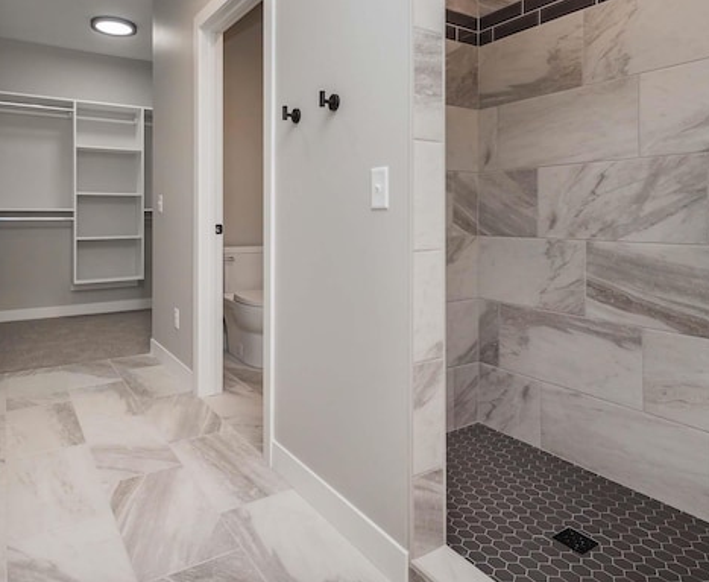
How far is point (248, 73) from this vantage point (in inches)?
154

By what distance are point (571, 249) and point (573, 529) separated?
99 centimetres

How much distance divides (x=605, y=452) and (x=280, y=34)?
1.99 m

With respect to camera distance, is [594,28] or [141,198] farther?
[141,198]

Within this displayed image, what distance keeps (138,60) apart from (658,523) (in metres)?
5.67

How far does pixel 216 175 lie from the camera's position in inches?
111

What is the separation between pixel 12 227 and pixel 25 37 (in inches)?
68.4

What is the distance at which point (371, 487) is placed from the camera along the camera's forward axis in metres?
1.61

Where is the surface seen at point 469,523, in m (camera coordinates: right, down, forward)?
(0.36, 0.71, 1.69)

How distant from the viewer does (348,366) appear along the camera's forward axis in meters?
1.69

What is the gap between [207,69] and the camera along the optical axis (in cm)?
276

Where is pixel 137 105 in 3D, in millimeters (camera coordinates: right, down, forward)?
(-2226, -1904, 5288)

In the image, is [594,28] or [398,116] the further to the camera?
[594,28]

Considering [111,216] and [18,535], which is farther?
[111,216]

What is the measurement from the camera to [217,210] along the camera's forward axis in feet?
9.37

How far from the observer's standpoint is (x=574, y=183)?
2.05 metres

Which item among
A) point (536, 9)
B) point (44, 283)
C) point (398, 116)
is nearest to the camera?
point (398, 116)

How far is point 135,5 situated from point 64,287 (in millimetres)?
2814

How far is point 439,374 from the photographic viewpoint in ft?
4.86

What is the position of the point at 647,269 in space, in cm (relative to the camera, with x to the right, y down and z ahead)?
(101, -8, 183)

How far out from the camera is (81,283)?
16.8ft

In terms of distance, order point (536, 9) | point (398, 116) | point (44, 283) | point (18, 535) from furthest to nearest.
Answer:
point (44, 283), point (536, 9), point (18, 535), point (398, 116)

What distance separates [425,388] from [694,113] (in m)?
1.24
